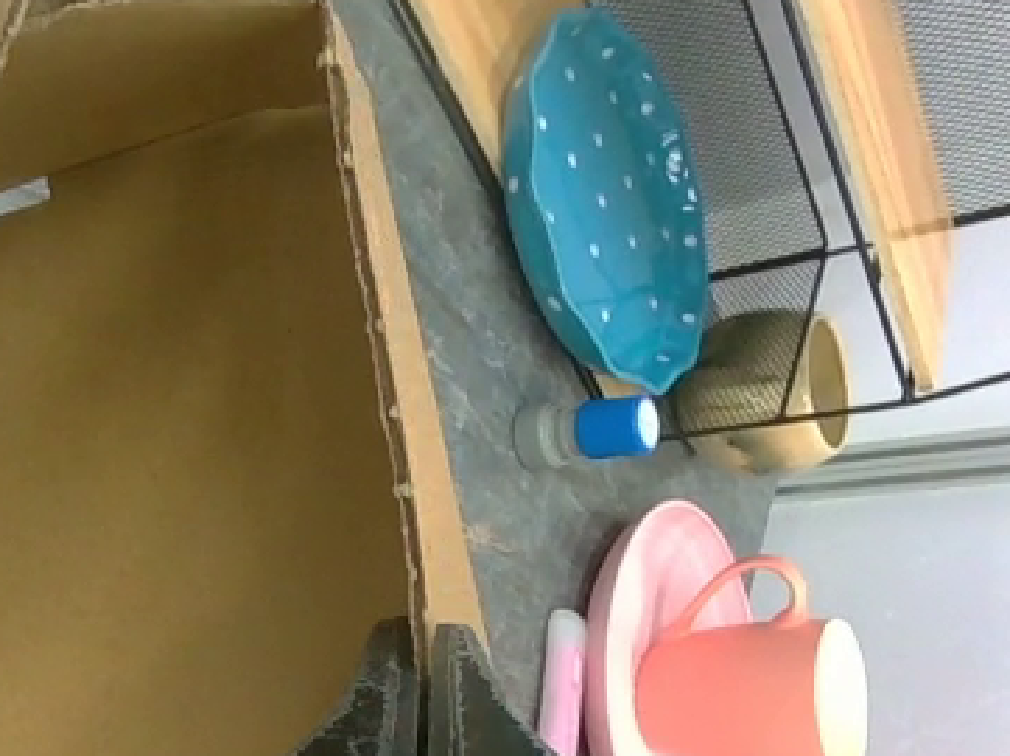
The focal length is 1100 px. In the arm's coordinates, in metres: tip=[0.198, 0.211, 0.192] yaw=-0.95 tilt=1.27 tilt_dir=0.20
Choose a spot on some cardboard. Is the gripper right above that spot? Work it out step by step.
Cardboard: at (48, 505)
Spot straight below the gripper: (193, 657)
Error right in the picture ≈ -0.013 m
Error up in the picture ≈ 0.025 m
Picture right, in the arm's axes = (cos(yaw), sin(yaw)) = (cos(-0.95), sin(-0.95)) = (0.582, -0.813)
Picture up, in the arm's axes = (-sin(yaw), cos(yaw)) = (0.813, 0.582)
Move = error right × picture right + error up × picture up = -0.013 × (0.582, -0.813) + 0.025 × (0.813, 0.582) = (0.013, 0.025) m
New position = tip + move = (0.198, 0.211) + (0.013, 0.025) = (0.211, 0.236) m
Length of the move = √(0.013² + 0.025²) = 0.028 m
Lined up (within 0.02 m)? 0.028 ≥ 0.02, so no
